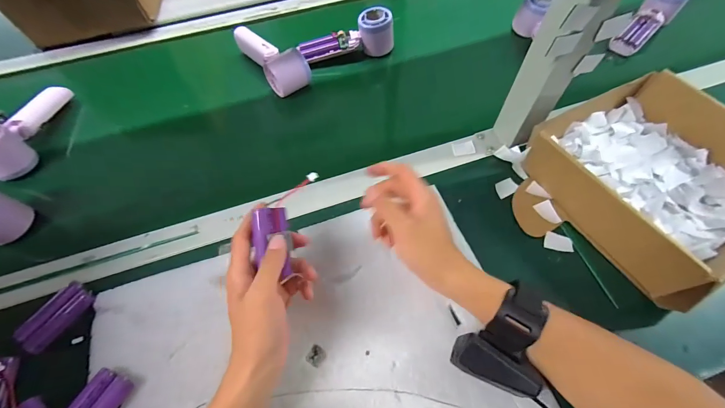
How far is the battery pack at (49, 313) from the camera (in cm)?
33.0
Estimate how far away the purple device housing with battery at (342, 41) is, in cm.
54.0
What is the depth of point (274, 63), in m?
0.496
